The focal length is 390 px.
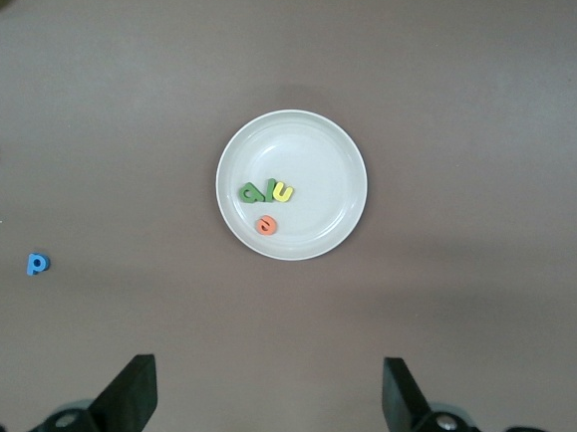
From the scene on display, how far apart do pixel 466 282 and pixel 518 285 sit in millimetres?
76

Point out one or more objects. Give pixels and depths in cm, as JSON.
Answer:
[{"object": "beige plate", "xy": [316, 154], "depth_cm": 51.9}]

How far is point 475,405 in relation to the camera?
0.581m

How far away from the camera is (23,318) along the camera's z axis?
1.915 feet

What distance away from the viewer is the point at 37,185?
0.547m

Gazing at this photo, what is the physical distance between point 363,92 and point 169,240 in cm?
33.6

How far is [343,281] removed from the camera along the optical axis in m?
0.555

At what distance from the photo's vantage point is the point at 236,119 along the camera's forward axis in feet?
1.708

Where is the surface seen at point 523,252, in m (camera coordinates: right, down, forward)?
(0.336, 0.052, 0.537)

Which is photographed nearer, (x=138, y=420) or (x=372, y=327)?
(x=138, y=420)

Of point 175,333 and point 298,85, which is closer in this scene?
point 298,85

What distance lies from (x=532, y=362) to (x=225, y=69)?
0.617 metres

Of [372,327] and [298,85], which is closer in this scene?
[298,85]

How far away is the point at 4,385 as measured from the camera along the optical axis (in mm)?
606

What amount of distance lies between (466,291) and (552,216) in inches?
6.18

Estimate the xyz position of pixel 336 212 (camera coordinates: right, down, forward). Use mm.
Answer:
(66, -5, 530)

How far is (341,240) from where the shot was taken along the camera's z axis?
52.1cm

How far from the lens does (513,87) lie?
499mm
